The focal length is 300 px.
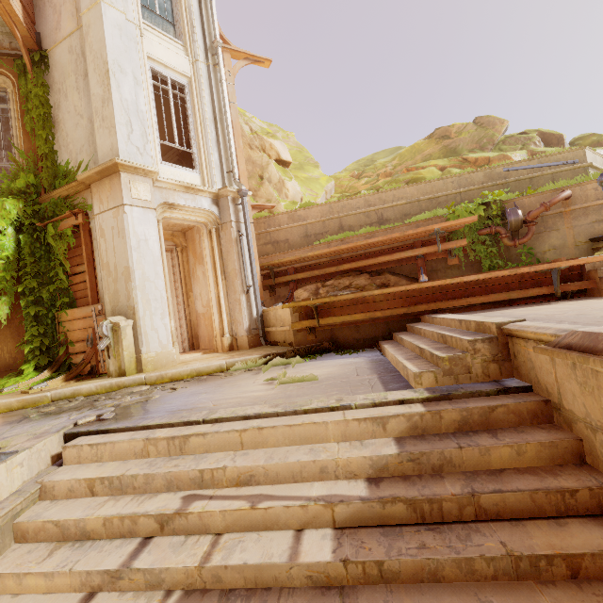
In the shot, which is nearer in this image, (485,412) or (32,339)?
(485,412)

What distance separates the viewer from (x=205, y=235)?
341 inches

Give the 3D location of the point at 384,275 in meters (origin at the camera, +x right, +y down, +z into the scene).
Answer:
(2.40, -0.75, 8.68)

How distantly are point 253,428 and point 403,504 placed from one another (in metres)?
1.43

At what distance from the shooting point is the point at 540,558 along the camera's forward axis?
176 cm

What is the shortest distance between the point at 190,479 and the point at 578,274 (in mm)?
6945

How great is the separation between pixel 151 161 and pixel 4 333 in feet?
18.7

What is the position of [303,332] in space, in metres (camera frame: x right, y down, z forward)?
(0.06, 0.72, 7.09)

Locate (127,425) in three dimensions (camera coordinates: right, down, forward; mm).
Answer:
(-1940, 1383, 3365)

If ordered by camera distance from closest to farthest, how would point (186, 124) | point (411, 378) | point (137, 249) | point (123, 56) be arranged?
point (411, 378), point (137, 249), point (123, 56), point (186, 124)

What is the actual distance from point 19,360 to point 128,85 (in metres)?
7.27

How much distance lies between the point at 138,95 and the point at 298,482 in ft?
29.3

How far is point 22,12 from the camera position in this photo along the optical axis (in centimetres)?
736

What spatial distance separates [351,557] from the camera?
6.31 feet

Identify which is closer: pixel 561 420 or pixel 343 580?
pixel 343 580

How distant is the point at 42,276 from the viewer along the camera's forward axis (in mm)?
7457

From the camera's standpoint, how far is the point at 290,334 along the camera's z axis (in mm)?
7281

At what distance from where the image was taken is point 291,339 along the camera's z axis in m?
7.27

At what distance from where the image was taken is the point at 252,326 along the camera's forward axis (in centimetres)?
854

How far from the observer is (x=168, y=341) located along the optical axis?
6.75m

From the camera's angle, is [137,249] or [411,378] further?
[137,249]

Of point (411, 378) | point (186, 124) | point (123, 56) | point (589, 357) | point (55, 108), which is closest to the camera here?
point (589, 357)

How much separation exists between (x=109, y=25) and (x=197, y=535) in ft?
32.7
